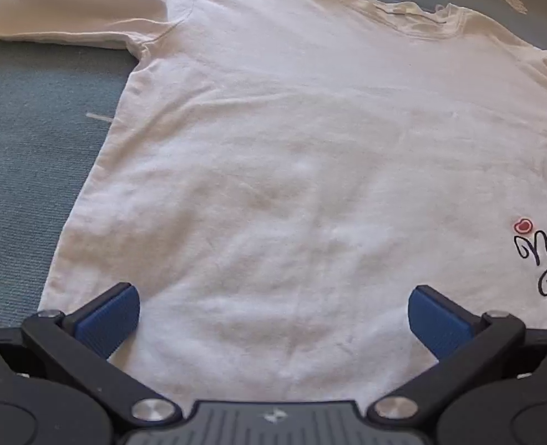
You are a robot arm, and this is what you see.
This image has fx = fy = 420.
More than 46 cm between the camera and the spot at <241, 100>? No.
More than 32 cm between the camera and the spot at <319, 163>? No.
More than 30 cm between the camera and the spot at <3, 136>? No.
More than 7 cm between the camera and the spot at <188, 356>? Yes.
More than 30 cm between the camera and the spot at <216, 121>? No.
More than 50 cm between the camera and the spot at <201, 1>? No.
